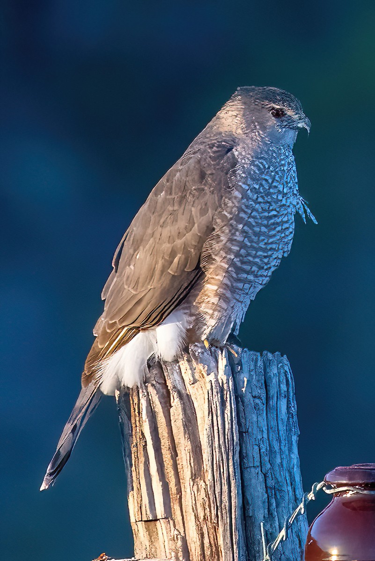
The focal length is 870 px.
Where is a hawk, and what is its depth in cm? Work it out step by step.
Position in the image: (197, 249)
Edge pixels: (40, 488), (293, 98)
Span in the image = sqrt((293 - 40)^2 + (488 - 98)^2) = 465 px
Physical span ≈ 39.0 cm
Distance = focal length * physical span / span in the image = 870 * 39.0 / 465 = 73.0 cm
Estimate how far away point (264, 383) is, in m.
0.63
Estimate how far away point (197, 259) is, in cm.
72.0
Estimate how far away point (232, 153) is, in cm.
73.8
